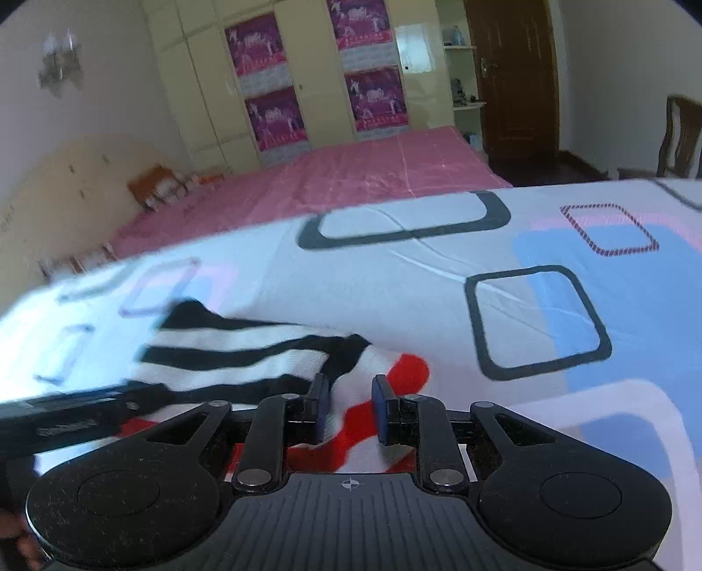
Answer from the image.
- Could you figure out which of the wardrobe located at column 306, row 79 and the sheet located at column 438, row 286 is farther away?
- The wardrobe
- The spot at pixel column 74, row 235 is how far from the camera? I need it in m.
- 1.115 metres
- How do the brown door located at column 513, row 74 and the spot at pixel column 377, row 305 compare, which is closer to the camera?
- The spot at pixel column 377, row 305
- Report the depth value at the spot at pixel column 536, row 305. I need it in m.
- 0.232 metres
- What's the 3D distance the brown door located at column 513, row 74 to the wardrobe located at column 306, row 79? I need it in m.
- 1.733 metres
